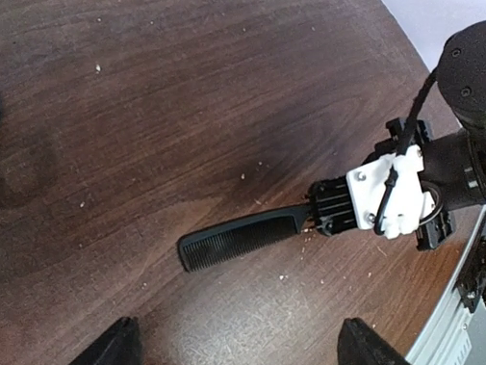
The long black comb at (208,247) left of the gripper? yes
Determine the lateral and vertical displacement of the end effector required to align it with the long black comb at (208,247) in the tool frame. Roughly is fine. left by 2 centimeters; down by 7 centimeters
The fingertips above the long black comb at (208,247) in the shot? no
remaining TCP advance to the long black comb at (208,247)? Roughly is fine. 13 centimeters
